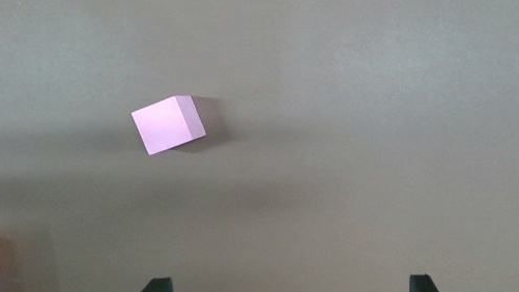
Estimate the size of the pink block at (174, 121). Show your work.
Real span ~ 7.4 cm
Edge pixels: (141, 134), (196, 113)
Apparent span = sqrt((196 - 141)**2 + (134 - 113)**2) = 59 px
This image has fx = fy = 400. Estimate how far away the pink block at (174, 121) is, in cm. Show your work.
Depth = focal length * real span / apparent span = 400 * 7.4 / 59 = 50.2 cm
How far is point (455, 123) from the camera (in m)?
0.55
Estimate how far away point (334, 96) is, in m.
0.55
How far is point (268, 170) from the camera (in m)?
0.57
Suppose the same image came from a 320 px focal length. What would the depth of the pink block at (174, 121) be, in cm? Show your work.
Depth = focal length * real span / apparent span = 320 * 7.4 / 59 = 40.1 cm
